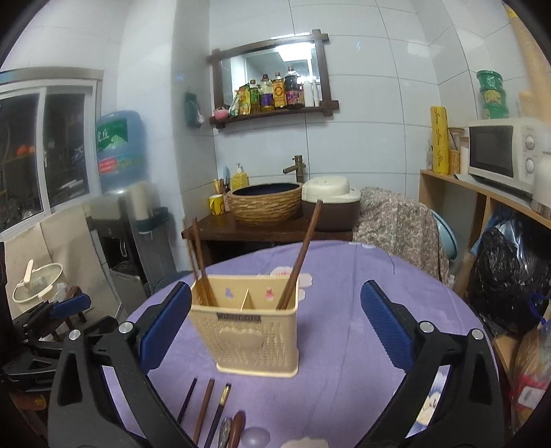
Depth of pixel [184, 159] from the viewer? I need it in millimetres. -> 987 mm
Camera-wise, the purple flowered cloth at [344, 310] or the cream plastic utensil holder at [255, 336], which is closer? -> the cream plastic utensil holder
Which sits closer to the camera, pixel [374, 350] or pixel [141, 130], in this frame? -> pixel [374, 350]
Using depth, how far is the cream plastic utensil holder at [255, 336] from the purple flowered cloth at [344, 310]? I need it in millimetres. -> 234 mm
How far off is pixel [132, 117] from whoever took this picture? I need it in millimetres. -> 773 mm
Measure pixel [184, 159] to pixel [214, 261], straight line. I need it in millimetres. -> 548 mm
So how far is pixel [374, 350] from pixel [141, 130]? I need it in millimetres. -> 1268 mm
